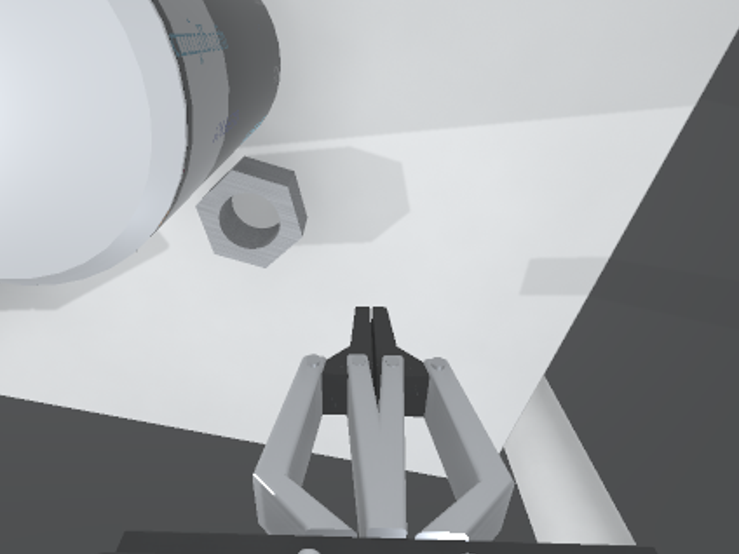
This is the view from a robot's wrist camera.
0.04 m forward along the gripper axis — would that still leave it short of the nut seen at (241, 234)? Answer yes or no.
no
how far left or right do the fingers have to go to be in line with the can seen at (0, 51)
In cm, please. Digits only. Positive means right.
-6.2
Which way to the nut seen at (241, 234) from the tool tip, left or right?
left
